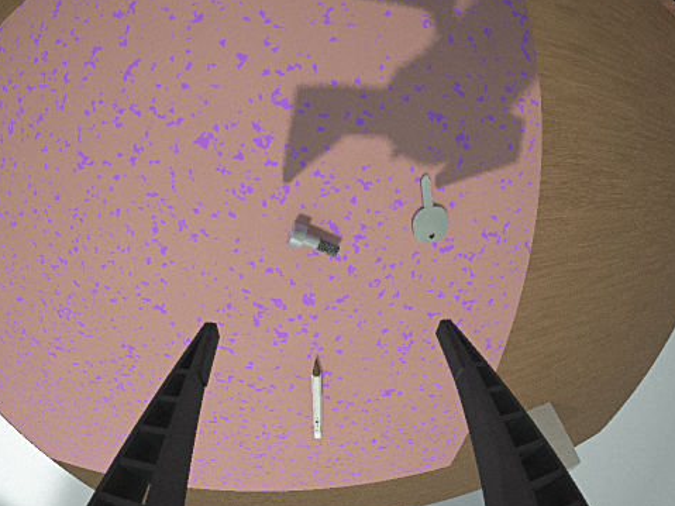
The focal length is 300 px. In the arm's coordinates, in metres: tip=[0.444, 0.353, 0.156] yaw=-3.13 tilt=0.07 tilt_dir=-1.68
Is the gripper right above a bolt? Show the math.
Bolt: pixel (309, 240)
Where the gripper would land: (317, 232)
Gap right in the image ≈ -0.005 m
Gap up in the image ≈ -0.001 m
Image right, in the arm's axes = (cos(yaw), sin(yaw)) = (cos(-3.13), sin(-3.13)) = (-1.000, -0.012)
Image up, in the arm's axes = (-sin(yaw), cos(yaw)) = (0.012, -1.000)
Move = gap right × image right + gap up × image up = -0.005 × (-1.000, -0.012) + (-0.001) × (0.012, -1.000) = (0.005, 0.001) m
Target = tip + move = (0.444, 0.353) + (0.005, 0.001) = (0.449, 0.354) m
Length of the move = √(0.005² + 0.001²) = 0.005 m
Lined up (within 0.02 m)? 0.005 < 0.02, so yes
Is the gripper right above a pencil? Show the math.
Pencil: pixel (316, 399)
Where the gripper would land: (317, 232)
Gap right in the image ≈ 0.002 m
Gap up in the image ≈ -0.161 m
Image right, in the arm's axes = (cos(yaw), sin(yaw)) = (cos(-3.13), sin(-3.13)) = (-1.000, -0.012)
Image up, in the arm's axes = (-sin(yaw), cos(yaw)) = (0.012, -1.000)
Move = gap right × image right + gap up × image up = 0.002 × (-1.000, -0.012) + (-0.161) × (0.012, -1.000) = (-0.004, 0.161) m
Target = tip + move = (0.444, 0.353) + (-0.004, 0.161) = (0.440, 0.514) m
Length of the move = √((-0.004)² + 0.161²) = 0.161 m
Lined up (within 0.02 m)? 0.161 ≥ 0.02, so no
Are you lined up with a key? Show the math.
Key: pixel (429, 216)
Where the gripper would land: (317, 232)
Gap right in the image ≈ 0.071 m
Gap up in the image ≈ 0.013 m
Image right, in the arm's axes = (cos(yaw), sin(yaw)) = (cos(-3.13), sin(-3.13)) = (-1.000, -0.012)
Image up, in the arm's axes = (-sin(yaw), cos(yaw)) = (0.012, -1.000)
Move = gap right × image right + gap up × image up = 0.071 × (-1.000, -0.012) + 0.013 × (0.012, -1.000) = (-0.071, -0.014) m
Target = tip + move = (0.444, 0.353) + (-0.071, -0.014) = (0.373, 0.339) m
Length of the move = √((-0.071)² + (-0.014)²) = 0.072 m
Lined up (within 0.02 m)? 0.072 ≥ 0.02, so no
